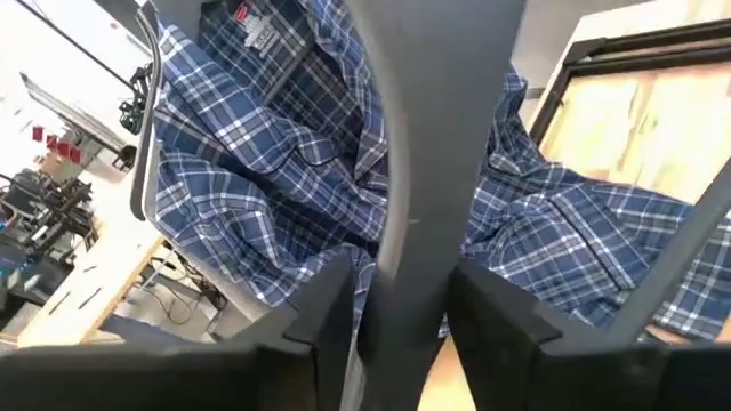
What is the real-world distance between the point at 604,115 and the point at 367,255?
0.458 metres

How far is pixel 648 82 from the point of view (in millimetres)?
588

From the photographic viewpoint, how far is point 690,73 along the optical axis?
0.552 m

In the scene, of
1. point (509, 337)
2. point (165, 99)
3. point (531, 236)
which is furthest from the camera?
point (531, 236)

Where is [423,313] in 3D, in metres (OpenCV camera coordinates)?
(0.013, 0.026, 0.091)

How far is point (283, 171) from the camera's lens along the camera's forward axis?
405 mm

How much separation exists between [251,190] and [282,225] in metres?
0.057

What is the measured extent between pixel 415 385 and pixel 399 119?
7.0 centimetres

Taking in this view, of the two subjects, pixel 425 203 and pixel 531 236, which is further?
pixel 531 236

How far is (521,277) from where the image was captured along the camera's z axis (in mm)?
518

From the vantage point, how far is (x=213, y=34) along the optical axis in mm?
359

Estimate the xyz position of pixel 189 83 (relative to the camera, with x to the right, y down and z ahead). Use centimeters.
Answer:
(-16.5, -11.5, 33.8)

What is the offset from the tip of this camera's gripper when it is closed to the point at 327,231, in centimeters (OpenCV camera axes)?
(-6.2, 1.0, 36.0)

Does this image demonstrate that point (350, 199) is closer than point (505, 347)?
No

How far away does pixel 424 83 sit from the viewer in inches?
2.69

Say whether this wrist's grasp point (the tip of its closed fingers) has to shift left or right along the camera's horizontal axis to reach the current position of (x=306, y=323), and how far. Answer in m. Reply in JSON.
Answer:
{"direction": "left", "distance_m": 0.021}

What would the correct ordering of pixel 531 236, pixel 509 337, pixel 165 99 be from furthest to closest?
pixel 531 236
pixel 165 99
pixel 509 337

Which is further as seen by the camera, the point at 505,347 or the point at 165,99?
the point at 165,99

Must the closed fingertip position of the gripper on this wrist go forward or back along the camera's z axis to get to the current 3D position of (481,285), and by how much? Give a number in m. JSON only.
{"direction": "back", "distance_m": 0.028}

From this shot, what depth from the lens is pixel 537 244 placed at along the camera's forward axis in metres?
0.521

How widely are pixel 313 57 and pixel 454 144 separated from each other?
392mm

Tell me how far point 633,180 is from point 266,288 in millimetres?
516

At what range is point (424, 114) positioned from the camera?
71 millimetres

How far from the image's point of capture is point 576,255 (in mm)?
498

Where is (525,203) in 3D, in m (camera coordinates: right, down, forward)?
(0.235, -0.007, 0.549)

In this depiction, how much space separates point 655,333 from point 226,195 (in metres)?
0.500

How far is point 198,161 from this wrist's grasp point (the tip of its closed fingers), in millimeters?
313
